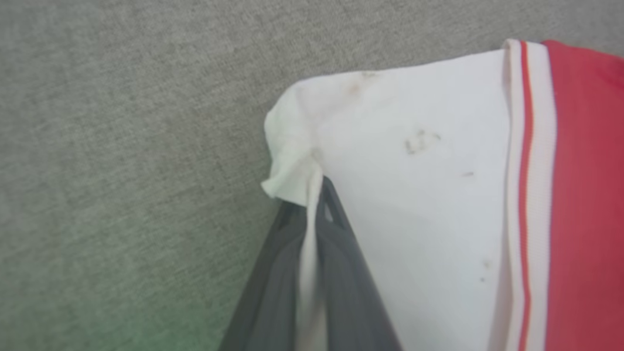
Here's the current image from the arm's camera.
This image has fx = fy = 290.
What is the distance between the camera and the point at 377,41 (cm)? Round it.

10

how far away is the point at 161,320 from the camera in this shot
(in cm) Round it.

8

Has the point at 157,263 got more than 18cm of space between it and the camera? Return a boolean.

false

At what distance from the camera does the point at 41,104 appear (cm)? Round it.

8

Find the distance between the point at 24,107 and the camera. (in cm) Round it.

8

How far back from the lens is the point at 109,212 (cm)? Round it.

8

